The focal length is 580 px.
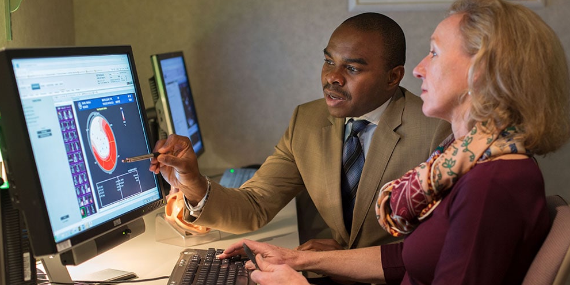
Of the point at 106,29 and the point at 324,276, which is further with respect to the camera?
the point at 106,29

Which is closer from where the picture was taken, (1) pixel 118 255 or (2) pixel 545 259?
(2) pixel 545 259

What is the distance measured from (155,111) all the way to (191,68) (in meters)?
0.53

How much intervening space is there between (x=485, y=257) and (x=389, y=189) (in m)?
0.37

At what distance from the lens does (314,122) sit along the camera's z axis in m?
2.01

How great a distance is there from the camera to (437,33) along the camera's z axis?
132 cm

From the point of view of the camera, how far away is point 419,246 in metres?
1.24

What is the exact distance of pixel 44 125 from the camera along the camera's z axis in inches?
44.0

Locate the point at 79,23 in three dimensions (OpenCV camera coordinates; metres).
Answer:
(-1.00, -0.58, 2.85)

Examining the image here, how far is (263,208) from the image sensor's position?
1859 mm

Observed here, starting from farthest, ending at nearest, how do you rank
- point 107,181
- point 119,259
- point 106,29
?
1. point 106,29
2. point 119,259
3. point 107,181

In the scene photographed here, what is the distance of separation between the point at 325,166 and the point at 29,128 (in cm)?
104

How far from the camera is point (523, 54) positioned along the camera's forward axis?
3.69 ft

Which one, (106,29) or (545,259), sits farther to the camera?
(106,29)

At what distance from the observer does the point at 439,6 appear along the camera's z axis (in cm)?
277

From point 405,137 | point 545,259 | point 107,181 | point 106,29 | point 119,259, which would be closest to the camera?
point 545,259

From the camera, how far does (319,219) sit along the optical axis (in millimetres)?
2390

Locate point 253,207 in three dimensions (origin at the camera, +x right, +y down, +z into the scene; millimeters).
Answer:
(-97, 203, 1825)

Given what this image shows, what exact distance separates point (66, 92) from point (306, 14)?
5.85 feet

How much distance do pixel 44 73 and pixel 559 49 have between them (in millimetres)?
1023

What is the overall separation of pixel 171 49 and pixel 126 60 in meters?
1.48

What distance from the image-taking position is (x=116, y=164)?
4.39 feet

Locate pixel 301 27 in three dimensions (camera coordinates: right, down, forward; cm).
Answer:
(8, -56, 283)
